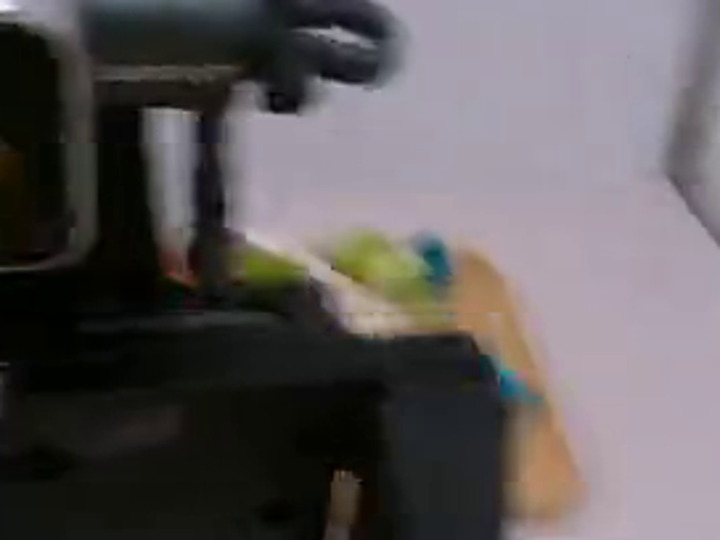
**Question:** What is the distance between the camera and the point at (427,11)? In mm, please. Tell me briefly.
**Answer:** Looks like 814 mm.

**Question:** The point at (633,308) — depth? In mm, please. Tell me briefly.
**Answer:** Depth: 664 mm.

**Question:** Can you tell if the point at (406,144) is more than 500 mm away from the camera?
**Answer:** yes

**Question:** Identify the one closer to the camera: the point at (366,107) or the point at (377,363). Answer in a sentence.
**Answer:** That's the point at (377,363).

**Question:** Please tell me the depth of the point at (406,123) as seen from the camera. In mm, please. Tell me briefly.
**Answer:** Close to 855 mm.

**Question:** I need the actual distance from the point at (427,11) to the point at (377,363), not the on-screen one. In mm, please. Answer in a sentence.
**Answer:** It's about 702 mm.

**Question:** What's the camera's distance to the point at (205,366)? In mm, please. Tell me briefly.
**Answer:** Approximately 140 mm.

